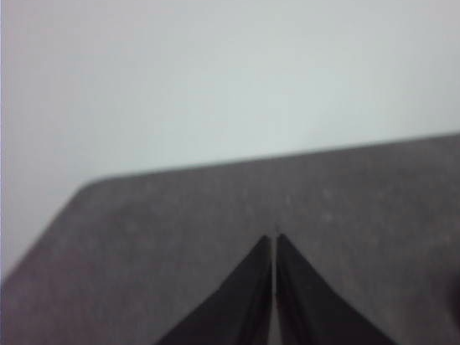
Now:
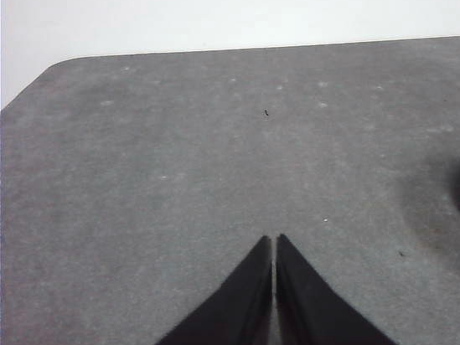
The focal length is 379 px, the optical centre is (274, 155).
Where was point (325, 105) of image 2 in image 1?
[330, 217]
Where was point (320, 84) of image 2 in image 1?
[325, 194]
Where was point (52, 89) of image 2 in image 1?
[82, 213]
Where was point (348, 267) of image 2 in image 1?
out of view
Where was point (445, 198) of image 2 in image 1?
[447, 318]
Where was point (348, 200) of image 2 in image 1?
hidden
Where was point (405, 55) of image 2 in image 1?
[401, 159]
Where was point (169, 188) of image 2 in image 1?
hidden
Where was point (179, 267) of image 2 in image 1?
out of view
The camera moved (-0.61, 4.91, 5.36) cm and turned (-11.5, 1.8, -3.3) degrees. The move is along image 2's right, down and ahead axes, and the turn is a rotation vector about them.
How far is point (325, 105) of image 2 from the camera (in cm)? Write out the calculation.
Same point in image 1: (330, 217)
Lens distortion: small
With the camera's turn undone = (330, 217) rotated by (11.5, -1.8, 3.3) degrees = (316, 143)
Shift in y = 143 − 105 = 38 px
Pixels from centre = 143 − 155 = -12 px
Depth = (focal length × move down − pixels from centre × move ahead) / shift = (379 × 4.91 − (-12) × 5.36) / 38 = (1860.89 − (-64.32)) / 38 = 1925.21 / 38 = 50.7 cm
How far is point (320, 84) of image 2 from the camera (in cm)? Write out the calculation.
Same point in image 1: (325, 194)
Lens distortion: small
With the camera's turn undone = (325, 194) rotated by (11.5, -1.8, 3.3) degrees = (313, 120)
Shift in y = 120 − 84 = 36 px
Pixels from centre = 120 − 155 = -35 px
Depth = (focal length × move down − pixels from centre × move ahead) / shift = (379 × 4.91 − (-35) × 5.36) / 36 = (1860.89 − (-187.6)) / 36 = 2048.49 / 36 = 56.9 cm
